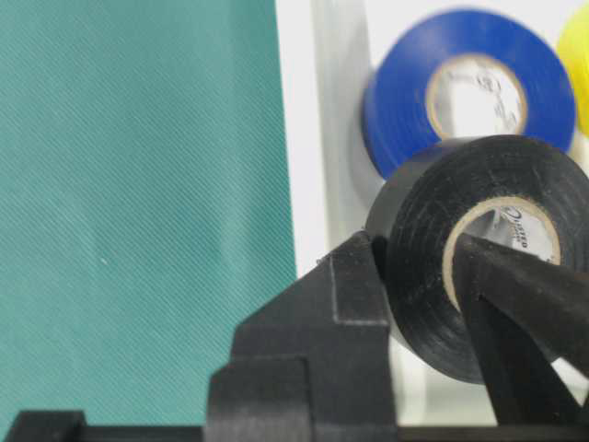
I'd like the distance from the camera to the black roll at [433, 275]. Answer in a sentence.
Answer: From the viewpoint of this photo, the black roll at [433, 275] is 153 mm away.
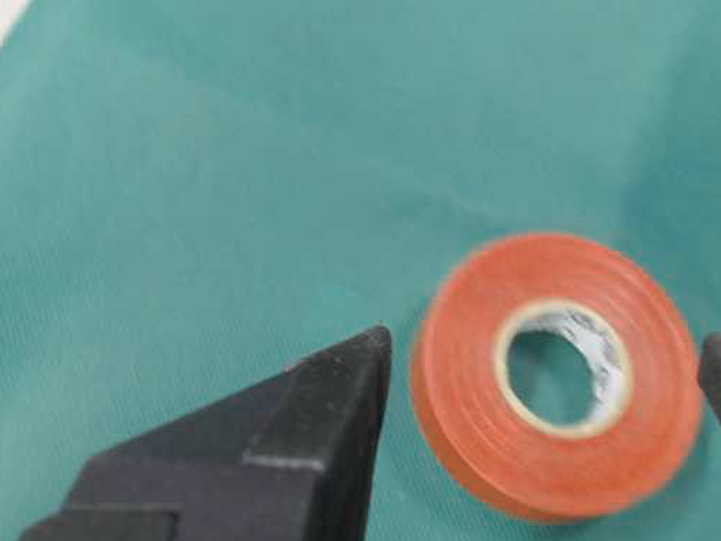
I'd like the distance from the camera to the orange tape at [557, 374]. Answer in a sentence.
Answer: From the viewpoint of this photo, the orange tape at [557, 374] is 253 mm away.
